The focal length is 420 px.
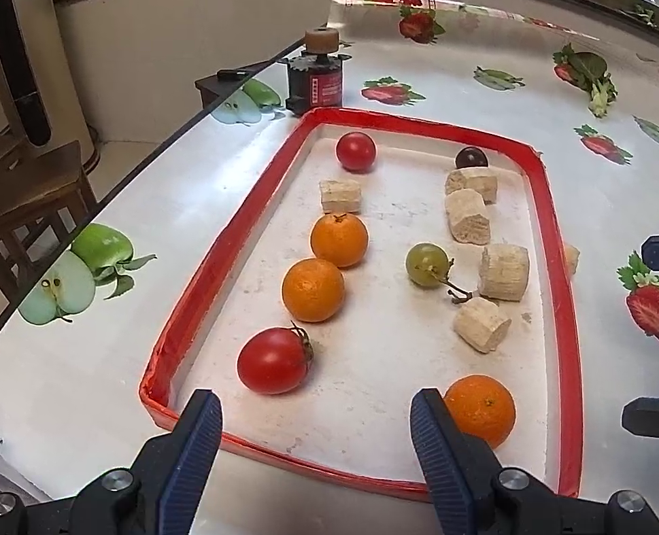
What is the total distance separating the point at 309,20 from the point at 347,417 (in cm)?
148.3

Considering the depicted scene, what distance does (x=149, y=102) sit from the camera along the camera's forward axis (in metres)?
1.72

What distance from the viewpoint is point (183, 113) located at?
68.37 inches

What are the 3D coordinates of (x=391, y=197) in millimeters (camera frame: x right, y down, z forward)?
(47, -54, 316)

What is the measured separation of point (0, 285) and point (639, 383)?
1.34m

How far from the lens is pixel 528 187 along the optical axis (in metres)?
0.33

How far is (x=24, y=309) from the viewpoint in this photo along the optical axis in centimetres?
21.6

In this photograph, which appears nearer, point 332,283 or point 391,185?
point 332,283

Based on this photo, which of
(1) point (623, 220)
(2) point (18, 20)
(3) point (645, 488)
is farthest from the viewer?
(2) point (18, 20)

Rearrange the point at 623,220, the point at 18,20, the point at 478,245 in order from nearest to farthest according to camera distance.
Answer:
the point at 478,245
the point at 623,220
the point at 18,20

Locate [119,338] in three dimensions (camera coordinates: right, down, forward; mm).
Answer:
(-123, 41, 222)

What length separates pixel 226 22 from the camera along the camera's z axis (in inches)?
54.53

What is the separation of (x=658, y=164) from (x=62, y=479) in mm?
650

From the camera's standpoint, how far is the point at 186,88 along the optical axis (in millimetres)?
1630

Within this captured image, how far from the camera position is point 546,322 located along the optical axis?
233 millimetres

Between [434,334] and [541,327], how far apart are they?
0.233ft

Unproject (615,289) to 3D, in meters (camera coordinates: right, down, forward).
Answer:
(0.211, 0.013, 0.256)

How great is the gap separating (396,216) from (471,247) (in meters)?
0.06

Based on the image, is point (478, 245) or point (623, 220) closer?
point (478, 245)

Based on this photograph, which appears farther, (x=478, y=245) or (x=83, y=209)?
(x=83, y=209)

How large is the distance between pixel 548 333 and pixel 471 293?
0.181 ft

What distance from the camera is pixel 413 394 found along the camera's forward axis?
8.00 inches

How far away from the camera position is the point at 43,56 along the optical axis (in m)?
1.33
